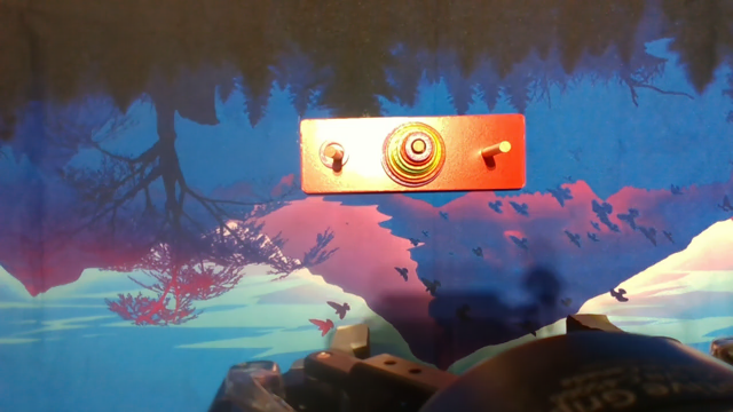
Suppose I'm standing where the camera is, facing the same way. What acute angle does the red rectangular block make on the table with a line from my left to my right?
about 1°

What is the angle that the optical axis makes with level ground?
about 89°

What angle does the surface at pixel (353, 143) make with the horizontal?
about 3°

